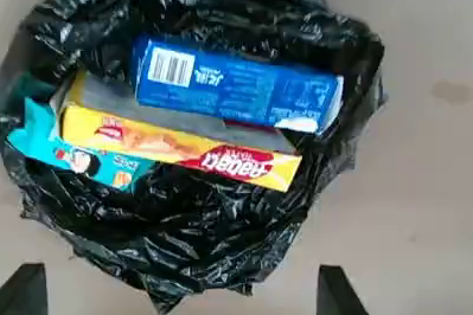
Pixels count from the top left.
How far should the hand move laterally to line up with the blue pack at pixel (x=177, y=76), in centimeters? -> That's 2.2 cm to the left.
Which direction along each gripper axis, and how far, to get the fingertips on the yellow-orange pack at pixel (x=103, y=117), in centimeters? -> It's 7.6 cm to the left, 3.0 cm up and 20.0 cm forward in the gripper's frame.
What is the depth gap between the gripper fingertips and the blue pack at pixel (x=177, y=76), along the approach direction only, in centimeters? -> Around 23.2 cm forward.
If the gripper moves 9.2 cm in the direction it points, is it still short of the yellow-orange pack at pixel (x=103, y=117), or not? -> Yes
